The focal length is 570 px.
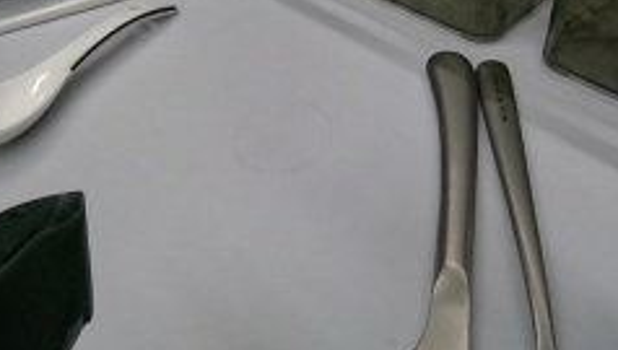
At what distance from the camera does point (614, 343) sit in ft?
0.50

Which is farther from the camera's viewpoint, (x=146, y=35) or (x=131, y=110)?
(x=146, y=35)

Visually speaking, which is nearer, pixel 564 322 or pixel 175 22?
pixel 564 322

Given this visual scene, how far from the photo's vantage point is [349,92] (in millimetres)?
232

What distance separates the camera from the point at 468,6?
23.3 centimetres

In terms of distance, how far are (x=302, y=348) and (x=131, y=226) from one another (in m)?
0.08

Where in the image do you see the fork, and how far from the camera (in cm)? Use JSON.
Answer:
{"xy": [533, 299], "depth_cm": 16.2}

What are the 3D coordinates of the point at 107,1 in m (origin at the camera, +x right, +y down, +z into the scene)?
(-0.110, -0.095, 0.306)

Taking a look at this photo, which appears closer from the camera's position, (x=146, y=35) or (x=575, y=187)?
(x=575, y=187)

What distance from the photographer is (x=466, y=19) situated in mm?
239

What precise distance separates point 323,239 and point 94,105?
0.13m

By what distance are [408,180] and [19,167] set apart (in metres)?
0.16

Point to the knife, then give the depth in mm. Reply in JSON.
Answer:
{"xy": [440, 312], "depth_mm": 163}

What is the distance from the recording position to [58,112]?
24.8cm

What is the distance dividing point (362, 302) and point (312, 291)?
0.051 feet

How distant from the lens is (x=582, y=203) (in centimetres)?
18.3

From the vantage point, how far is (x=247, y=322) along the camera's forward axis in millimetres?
170

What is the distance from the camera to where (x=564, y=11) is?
0.21 m

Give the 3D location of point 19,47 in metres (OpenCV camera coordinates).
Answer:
(-0.150, -0.066, 0.287)
